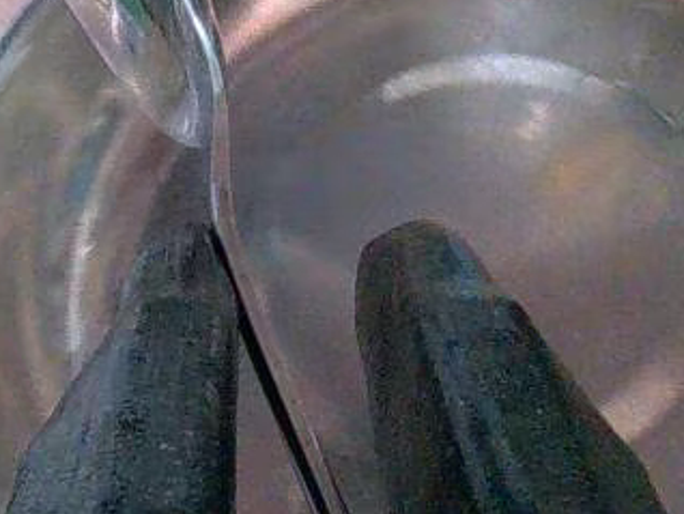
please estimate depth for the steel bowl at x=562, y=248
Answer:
16.0 centimeters.
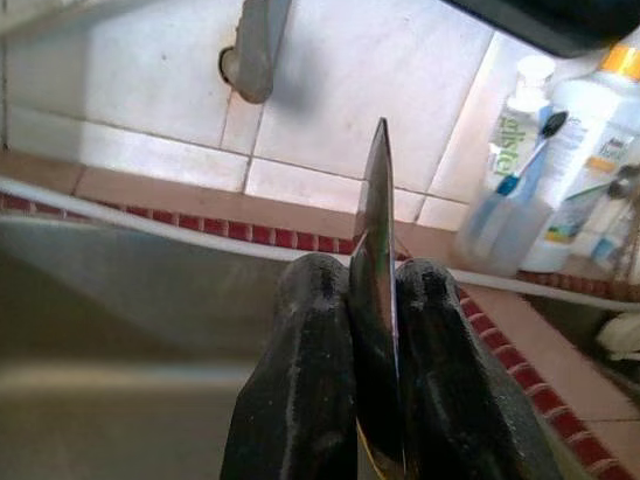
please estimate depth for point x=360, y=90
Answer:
42.3 centimeters.
